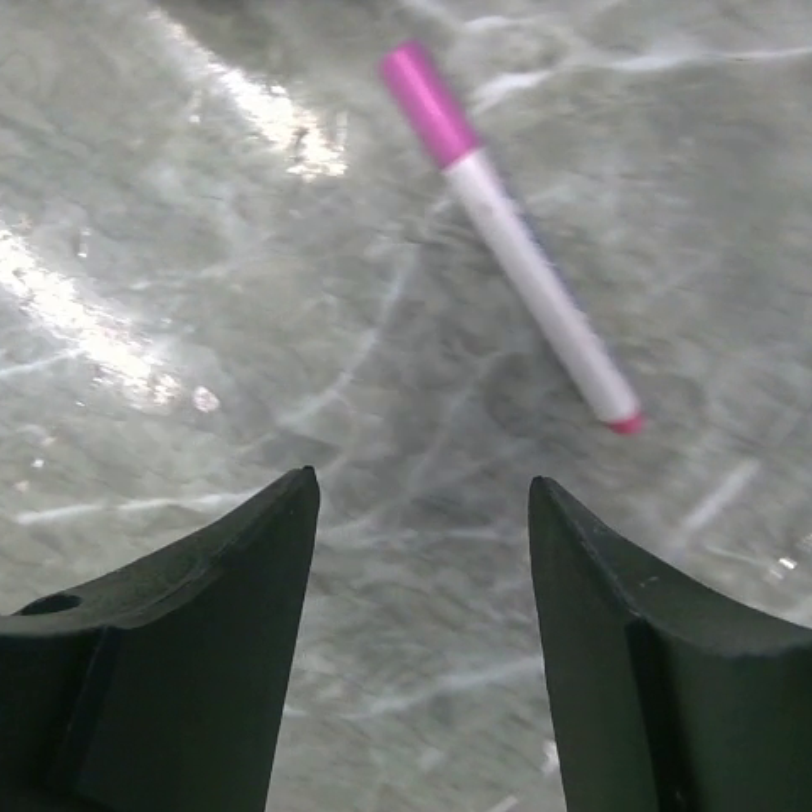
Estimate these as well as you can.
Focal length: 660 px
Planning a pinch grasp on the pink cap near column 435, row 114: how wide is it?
Something like 1.3 centimetres.
